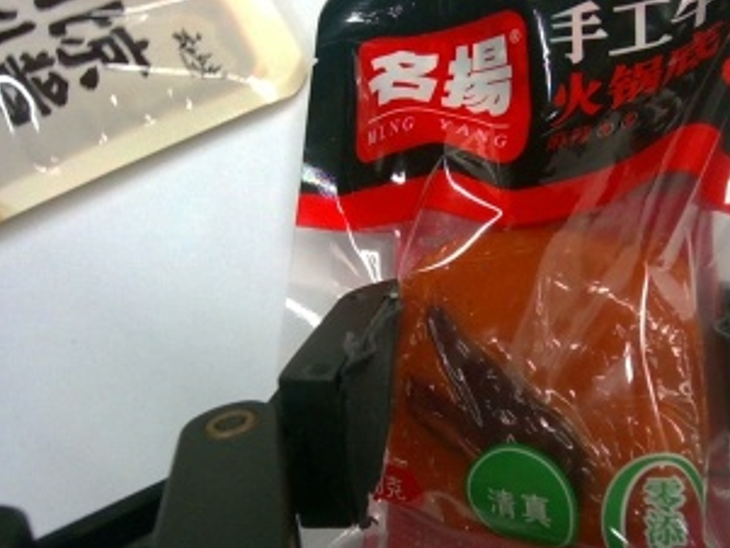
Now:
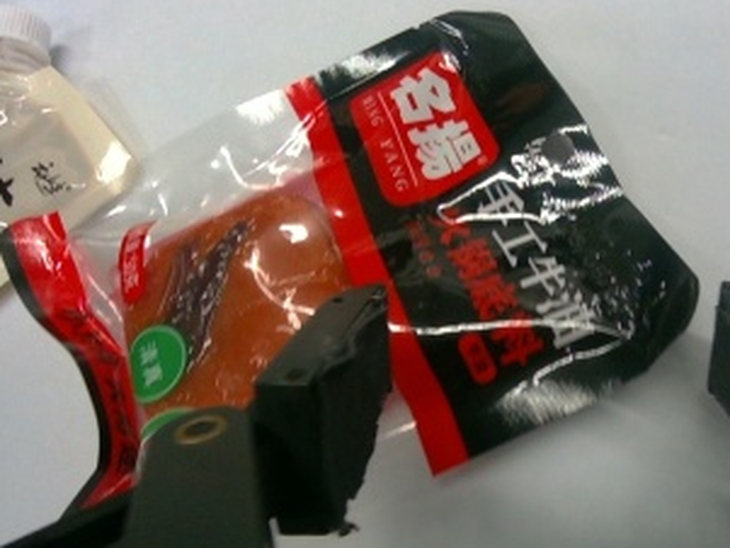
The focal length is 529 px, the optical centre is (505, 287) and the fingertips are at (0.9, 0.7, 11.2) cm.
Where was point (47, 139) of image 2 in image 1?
[196, 5]
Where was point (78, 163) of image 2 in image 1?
[237, 50]
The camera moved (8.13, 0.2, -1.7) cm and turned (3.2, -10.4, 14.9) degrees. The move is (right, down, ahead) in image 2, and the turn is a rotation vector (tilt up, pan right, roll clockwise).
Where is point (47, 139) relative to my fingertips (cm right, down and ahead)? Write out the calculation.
Same point in image 1: (196, 5)
Lens distortion: small
With the camera's turn undone = (196, 5) rotated by (-3.2, 10.4, -14.9) degrees = (268, 131)
Shift in x = 268 - 47 = 221 px
Pixels from centre = 268 - 505 = -237 px
Depth = (focal length * move right - pixels from centre * move ahead) / shift = (529 * 8.13 - (-237) * (-1.7)) / 221 = (4300.77 - 402.9) / 221 = 3897.87 / 221 = 17.6 cm
Right of the camera ~ -15.4 cm
Down from the camera ~ -5.0 cm
From the fingertips = (right, down, depth) - fingertips = (-15.4, -5.0, 17.6) - (0.9, 0.7, 11.2) = (-16.3, -5.7, 6.4) cm
Is that point where the fingertips would close? no
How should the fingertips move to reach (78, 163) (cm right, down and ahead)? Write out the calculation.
Same point in image 1: (237, 50)
Lens distortion: small
With the camera's turn undone = (237, 50) rotated by (-3.2, 10.4, -14.9) degrees = (309, 158)
Shift in x = 309 - 78 = 231 px
Pixels from centre = 309 - 505 = -196 px
Depth = (focal length * move right - pixels from centre * move ahead) / shift = (529 * 8.13 - (-196) * (-1.7)) / 231 = (4300.77 - 333.2) / 231 = 3967.57 / 231 = 17.2 cm
Right of the camera = (x - centre x) * depth / focal length = (78 - 505) * 17.2 / 529 = -13.9 cm
Down from the camera = (y - centre y) * depth / focal length = (163 - 287) * 17.2 / 529 = -4.0 cm
From the fingertips = (right, down, depth) - fingertips = (-13.9, -4.0, 17.2) - (0.9, 0.7, 11.2) = (-14.8, -4.7, 6.0) cm
Is that point where the fingertips would close? no
